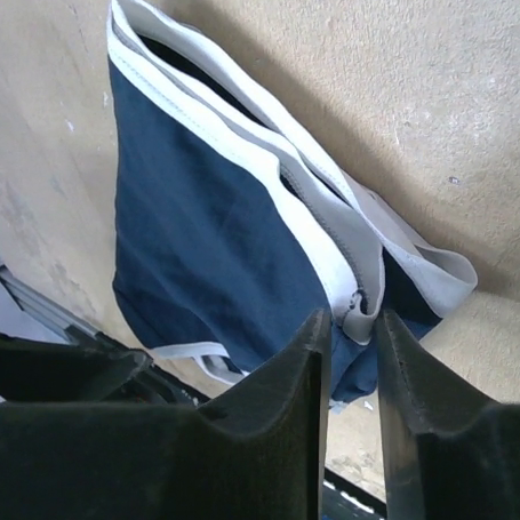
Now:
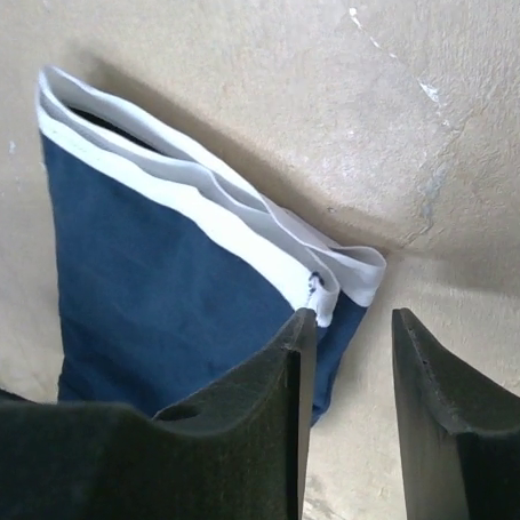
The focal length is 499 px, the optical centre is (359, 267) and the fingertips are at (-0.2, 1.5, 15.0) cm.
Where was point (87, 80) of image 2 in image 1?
[169, 13]
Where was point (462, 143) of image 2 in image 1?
out of view
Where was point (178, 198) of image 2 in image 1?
[253, 159]
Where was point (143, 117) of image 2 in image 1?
[222, 59]
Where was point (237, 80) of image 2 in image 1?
[346, 14]
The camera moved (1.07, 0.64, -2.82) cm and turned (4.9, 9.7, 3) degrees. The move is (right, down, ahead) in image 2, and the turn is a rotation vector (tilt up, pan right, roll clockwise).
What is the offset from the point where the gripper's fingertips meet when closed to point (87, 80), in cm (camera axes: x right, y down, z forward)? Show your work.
In image 1: (169, 13)
Lens distortion: too large to triangulate
Estimated depth ≈ 18.4 cm
Right of the camera ≈ -10.2 cm
Down from the camera ≈ -7.0 cm
From the fingertips = (right, down, depth) − fingertips = (-10.2, -7.0, 18.4) − (-0.2, 1.5, 15.0) = (-10.0, -8.5, 3.4) cm
Between the fingers? no
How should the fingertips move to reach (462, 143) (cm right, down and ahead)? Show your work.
In image 1: out of view, so can't triangulate
Estimated depth ≈ 13.2 cm
Right of the camera = (x − centre x) × depth / focal length = (462 − 359) × 13.2 / 499 = 2.7 cm
Down from the camera = (y − centre y) × depth / focal length = (143 − 267) × 13.2 / 499 = -3.3 cm
From the fingertips = (right, down, depth) − fingertips = (2.7, -3.3, 13.2) − (-0.2, 1.5, 15.0) = (2.9, -4.8, -1.8) cm
Between the fingers? no
